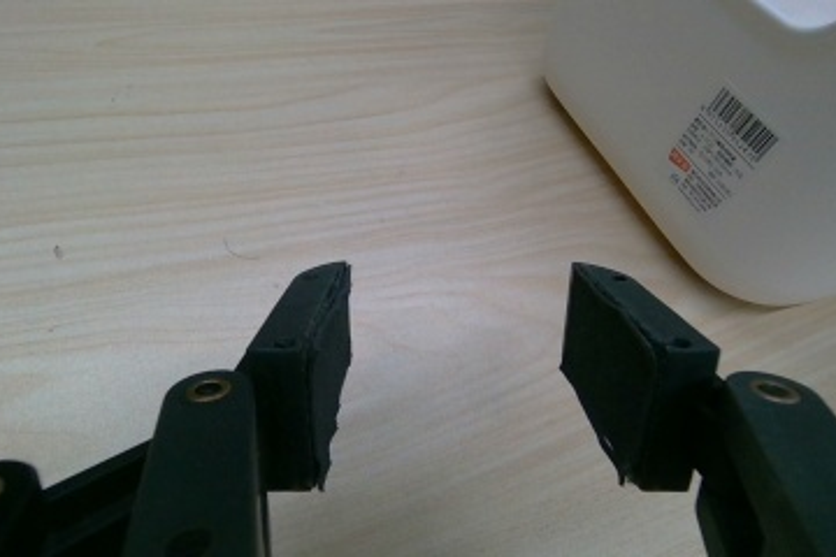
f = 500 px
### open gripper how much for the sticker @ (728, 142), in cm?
~3.3 centimeters

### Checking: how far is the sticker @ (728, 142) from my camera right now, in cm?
~15.5 centimeters

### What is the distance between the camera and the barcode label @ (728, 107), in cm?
~15.2 centimeters

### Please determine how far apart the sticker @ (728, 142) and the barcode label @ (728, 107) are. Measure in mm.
~10 millimeters

